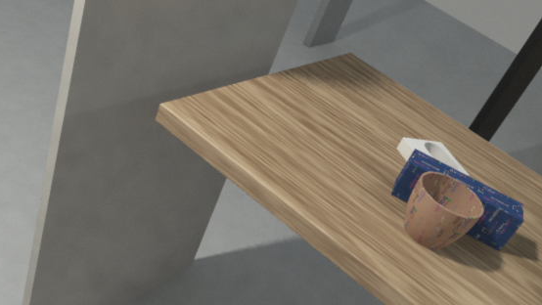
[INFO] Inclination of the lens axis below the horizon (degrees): 31°
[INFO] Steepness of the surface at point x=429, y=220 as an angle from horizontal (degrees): 83°
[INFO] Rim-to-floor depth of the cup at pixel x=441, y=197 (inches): 3 inches
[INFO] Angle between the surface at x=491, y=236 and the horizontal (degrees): 90°
